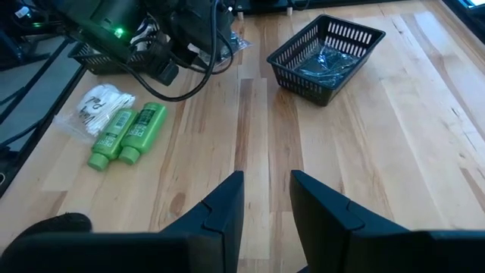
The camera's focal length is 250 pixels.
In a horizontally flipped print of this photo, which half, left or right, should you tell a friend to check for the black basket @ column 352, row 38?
left
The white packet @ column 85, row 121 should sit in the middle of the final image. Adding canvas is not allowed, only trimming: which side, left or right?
right
